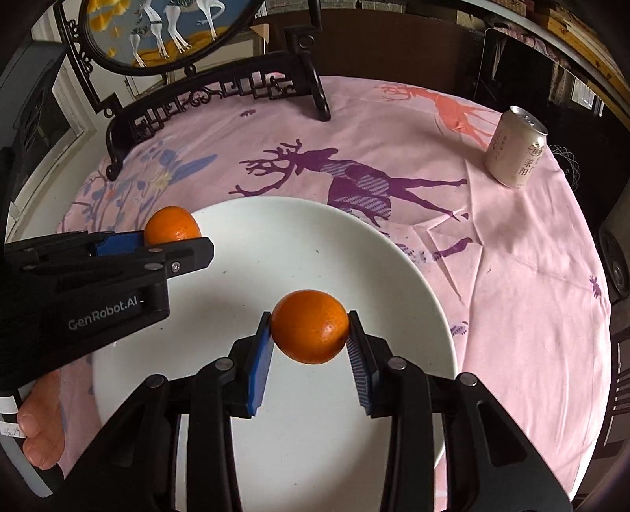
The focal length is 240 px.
depth from camera for the spot at pixel (445, 397)
Report lengths in cm.
Answer:
The spot at pixel (445, 397) is at a depth of 6.2 cm.
depth from camera for the spot at pixel (417, 168)
Report lengths in cm.
Answer:
The spot at pixel (417, 168) is at a depth of 22.7 cm.
depth from camera for the spot at pixel (495, 317)
Report lengths in cm.
Answer:
The spot at pixel (495, 317) is at a depth of 14.4 cm.
depth from camera for the spot at pixel (135, 282)
Report lengths in cm.
Answer:
The spot at pixel (135, 282) is at a depth of 6.1 cm.
depth from camera for the spot at pixel (205, 344)
Report lengths in cm.
Answer:
The spot at pixel (205, 344) is at a depth of 15.5 cm.
